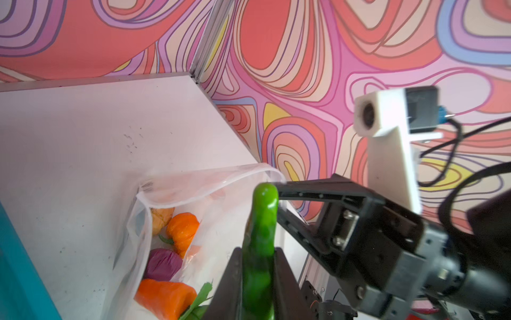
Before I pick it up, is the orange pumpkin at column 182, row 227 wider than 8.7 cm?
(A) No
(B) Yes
(A) No

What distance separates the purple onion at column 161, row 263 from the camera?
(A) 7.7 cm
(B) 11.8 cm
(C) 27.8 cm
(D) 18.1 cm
(C) 27.8 cm

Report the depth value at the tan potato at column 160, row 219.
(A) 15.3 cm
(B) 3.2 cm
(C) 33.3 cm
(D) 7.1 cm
(C) 33.3 cm

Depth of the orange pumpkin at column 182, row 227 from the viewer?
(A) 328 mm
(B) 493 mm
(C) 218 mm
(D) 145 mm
(A) 328 mm

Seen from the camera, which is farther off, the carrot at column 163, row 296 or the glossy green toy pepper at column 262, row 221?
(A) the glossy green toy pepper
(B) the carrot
(B) the carrot

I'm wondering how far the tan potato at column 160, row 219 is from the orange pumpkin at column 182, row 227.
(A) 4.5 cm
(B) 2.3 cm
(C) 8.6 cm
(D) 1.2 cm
(A) 4.5 cm

